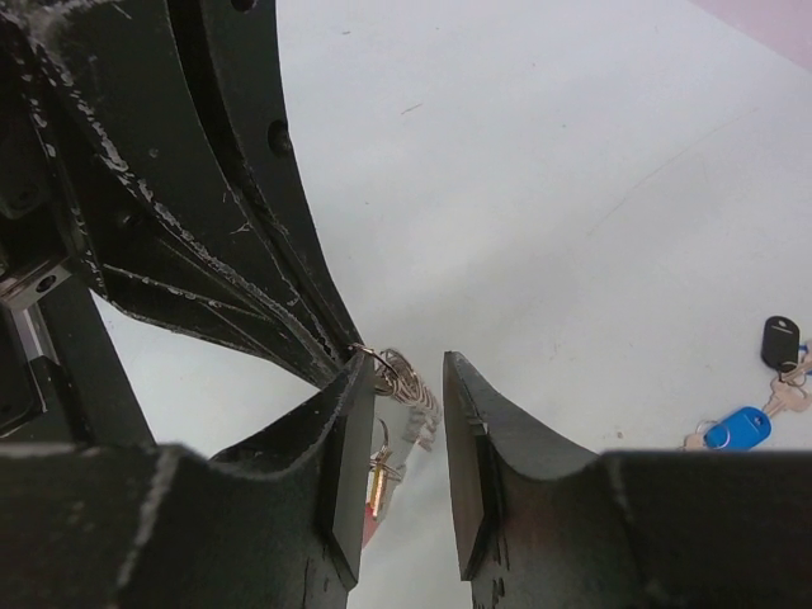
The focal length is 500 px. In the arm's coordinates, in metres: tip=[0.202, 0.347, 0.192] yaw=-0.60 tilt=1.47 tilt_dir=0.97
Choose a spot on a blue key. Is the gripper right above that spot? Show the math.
Blue key: at (740, 432)
Where the gripper would land: (409, 496)
Offset right in the image ≈ 0.211 m
Offset up in the image ≈ 0.037 m
Image right, in the arm's axes = (cos(yaw), sin(yaw)) = (cos(-0.60), sin(-0.60)) = (0.825, -0.565)
Image up, in the arm's axes = (-sin(yaw), cos(yaw)) = (0.565, 0.825)
Move = offset right × image right + offset up × image up = 0.211 × (0.825, -0.565) + 0.037 × (0.565, 0.825) = (0.195, -0.089) m
Goal = tip + move = (0.202, 0.347) + (0.195, -0.089) = (0.397, 0.258) m
Distance to move = √(0.195² + (-0.089)²) = 0.214 m
Lined up (within 0.02 m)? 0.214 ≥ 0.02, so no
